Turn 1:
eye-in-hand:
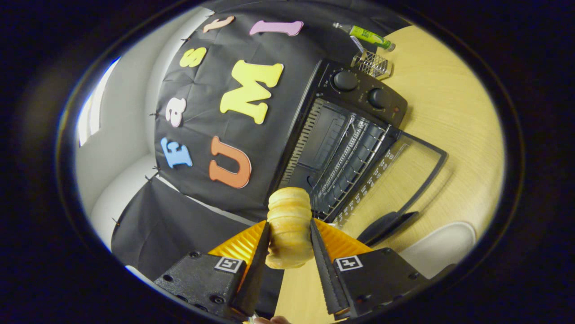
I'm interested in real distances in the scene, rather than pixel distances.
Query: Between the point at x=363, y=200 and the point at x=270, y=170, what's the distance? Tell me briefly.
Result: That's roughly 0.555 m.
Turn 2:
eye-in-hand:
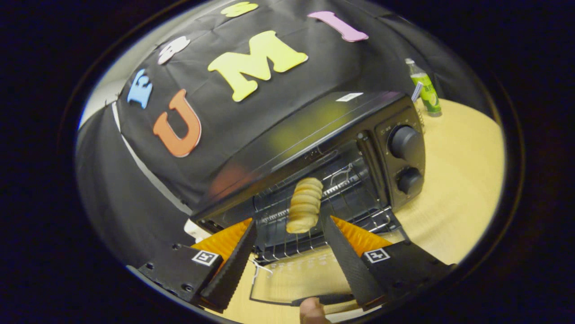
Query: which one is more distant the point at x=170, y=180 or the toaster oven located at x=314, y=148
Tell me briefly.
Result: Looks like the point at x=170, y=180.
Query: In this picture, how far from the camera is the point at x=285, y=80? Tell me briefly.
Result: Maybe 0.442 m.
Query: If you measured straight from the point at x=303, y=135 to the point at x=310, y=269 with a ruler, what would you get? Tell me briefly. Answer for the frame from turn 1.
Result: 0.393 m or so.
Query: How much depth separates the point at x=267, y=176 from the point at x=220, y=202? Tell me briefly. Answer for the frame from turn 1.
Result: About 0.186 m.
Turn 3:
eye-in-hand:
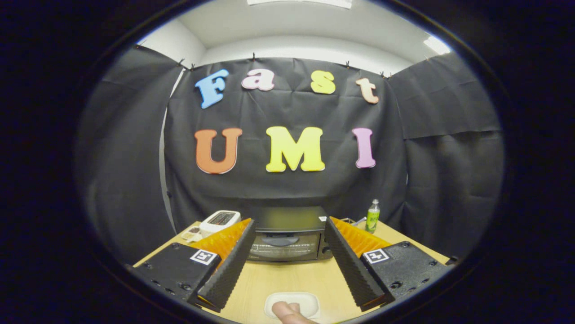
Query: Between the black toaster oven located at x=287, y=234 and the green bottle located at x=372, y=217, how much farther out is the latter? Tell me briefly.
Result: Approximately 0.188 m.
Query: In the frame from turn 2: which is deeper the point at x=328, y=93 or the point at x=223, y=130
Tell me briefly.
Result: That's the point at x=223, y=130.
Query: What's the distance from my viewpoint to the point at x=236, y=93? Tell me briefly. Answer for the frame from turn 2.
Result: Its depth is about 0.468 m.
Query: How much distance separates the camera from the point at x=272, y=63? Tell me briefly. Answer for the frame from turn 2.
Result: The camera is 0.419 m from the point at x=272, y=63.
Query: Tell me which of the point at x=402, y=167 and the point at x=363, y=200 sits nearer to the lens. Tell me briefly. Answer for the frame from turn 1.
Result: That's the point at x=402, y=167.
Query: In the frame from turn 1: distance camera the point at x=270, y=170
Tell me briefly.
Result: Close to 0.756 m.
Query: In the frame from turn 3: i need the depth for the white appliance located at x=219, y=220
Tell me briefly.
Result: It's roughly 0.501 m from the lens.
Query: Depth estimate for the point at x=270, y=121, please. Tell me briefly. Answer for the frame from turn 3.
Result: Approximately 0.880 m.
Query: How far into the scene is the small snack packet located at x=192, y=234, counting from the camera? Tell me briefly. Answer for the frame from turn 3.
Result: Roughly 0.529 m from the viewpoint.
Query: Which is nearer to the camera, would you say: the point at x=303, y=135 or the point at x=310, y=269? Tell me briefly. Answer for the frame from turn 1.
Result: The point at x=303, y=135 is closest.
